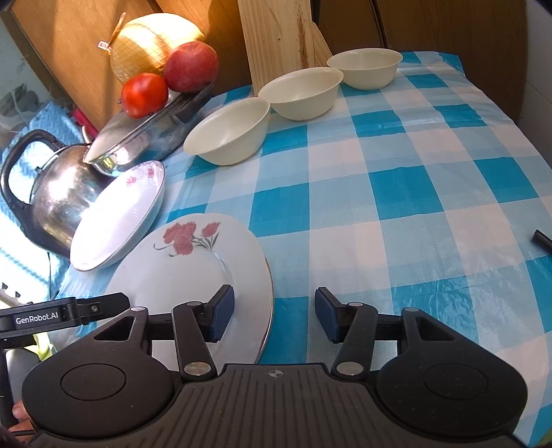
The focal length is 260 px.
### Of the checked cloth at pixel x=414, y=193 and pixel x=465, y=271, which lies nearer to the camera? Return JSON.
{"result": "pixel x=465, y=271"}

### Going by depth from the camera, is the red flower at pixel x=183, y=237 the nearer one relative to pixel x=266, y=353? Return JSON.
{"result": false}

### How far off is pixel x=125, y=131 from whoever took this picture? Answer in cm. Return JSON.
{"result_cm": 31.8}

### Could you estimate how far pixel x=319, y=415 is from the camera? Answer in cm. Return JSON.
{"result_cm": 4.1}

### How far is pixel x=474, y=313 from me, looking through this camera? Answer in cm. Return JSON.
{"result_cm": 12.2}

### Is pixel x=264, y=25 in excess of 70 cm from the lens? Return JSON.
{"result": false}

